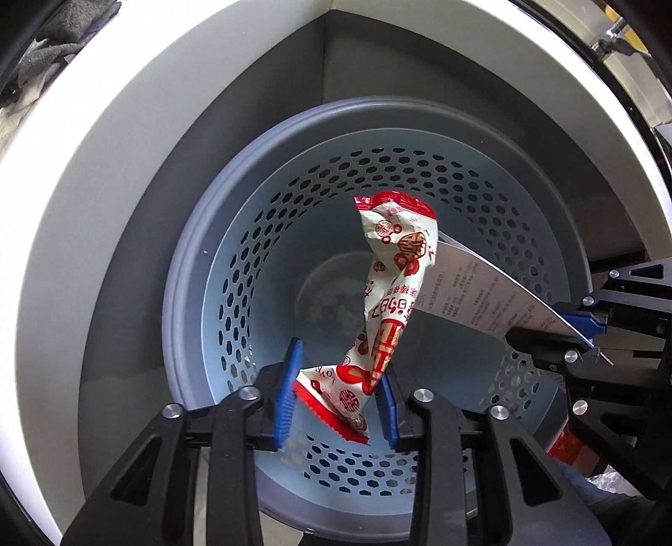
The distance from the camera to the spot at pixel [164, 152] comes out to 6.7 centimeters.
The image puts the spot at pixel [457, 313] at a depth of 13.8 centimeters.
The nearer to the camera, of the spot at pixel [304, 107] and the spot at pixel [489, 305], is the spot at pixel [489, 305].
